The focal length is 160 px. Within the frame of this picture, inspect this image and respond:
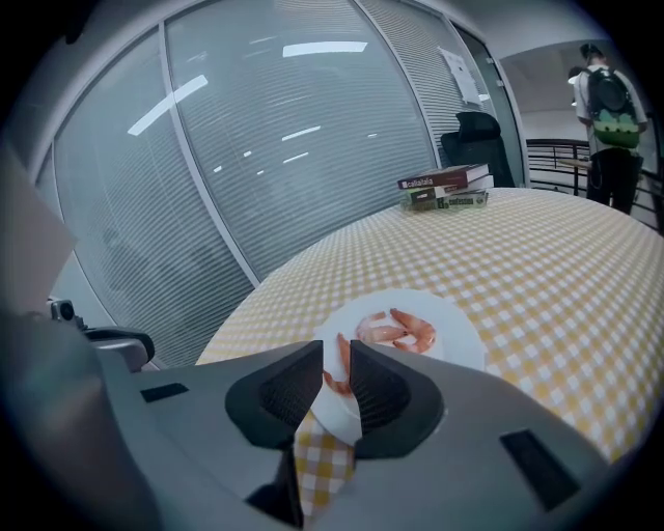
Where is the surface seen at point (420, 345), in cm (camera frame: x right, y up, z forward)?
(7.2, -6.7, 11.2)

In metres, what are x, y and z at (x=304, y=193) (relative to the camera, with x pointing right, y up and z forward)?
(-0.114, 0.282, 0.583)

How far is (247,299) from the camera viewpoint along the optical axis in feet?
1.121

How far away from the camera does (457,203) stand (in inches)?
13.12

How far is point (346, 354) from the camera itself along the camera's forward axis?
133 mm

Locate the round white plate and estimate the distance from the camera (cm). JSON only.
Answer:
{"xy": [462, 337], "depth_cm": 10.0}

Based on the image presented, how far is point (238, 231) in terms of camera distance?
22.08 inches

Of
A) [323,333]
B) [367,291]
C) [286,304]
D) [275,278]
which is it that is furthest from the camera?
[275,278]

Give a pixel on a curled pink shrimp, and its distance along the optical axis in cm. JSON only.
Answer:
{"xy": [342, 387], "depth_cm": 10.7}

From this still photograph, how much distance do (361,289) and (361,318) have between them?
0.061m

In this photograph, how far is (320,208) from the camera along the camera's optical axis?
0.621m

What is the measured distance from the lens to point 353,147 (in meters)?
0.566

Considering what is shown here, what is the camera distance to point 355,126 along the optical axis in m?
0.532

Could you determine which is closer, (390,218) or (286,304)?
(286,304)

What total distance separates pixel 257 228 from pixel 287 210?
0.141 meters

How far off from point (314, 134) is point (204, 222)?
1.822 feet

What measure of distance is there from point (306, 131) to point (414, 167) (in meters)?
0.538

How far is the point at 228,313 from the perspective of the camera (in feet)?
2.146

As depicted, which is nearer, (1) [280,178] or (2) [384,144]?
(1) [280,178]
